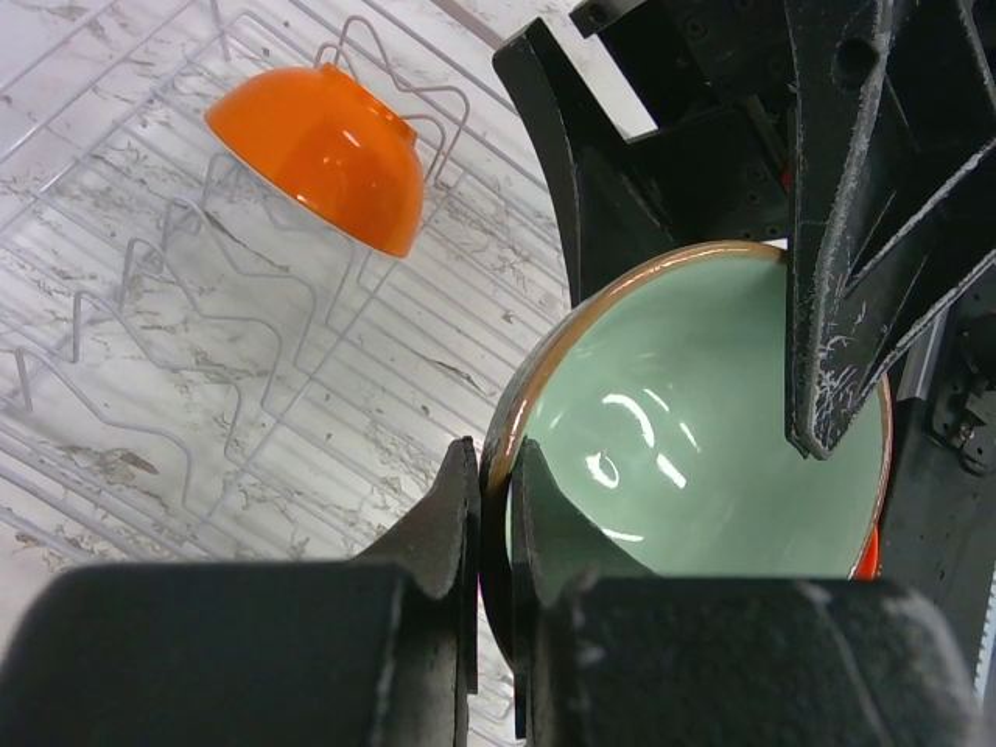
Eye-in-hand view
In the image, should the dish rack seen at (234, 382) move up or down to reach the orange bowl seen at (302, 125)?

up

Moving the orange bowl seen at (302, 125) horizontally to reach the green bowl seen at (648, 397): right or left?

right

To get the green bowl seen at (648, 397) over to the dish rack seen at (234, 382), would it have to go right or left in the image?

left

Vertical direction only, in the image: which way is the green bowl seen at (648, 397) from the orange bowl seen at (302, 125), up or down?

down

quick depth q: does the dish rack seen at (234, 382) need to go farther from the cam or closer to the cam to get to the green bowl seen at (648, 397)?

closer

Thinking about the green bowl seen at (648, 397), would the orange bowl seen at (302, 125) need to go farther away from the camera or closer to the camera to end up in the same spot?

closer

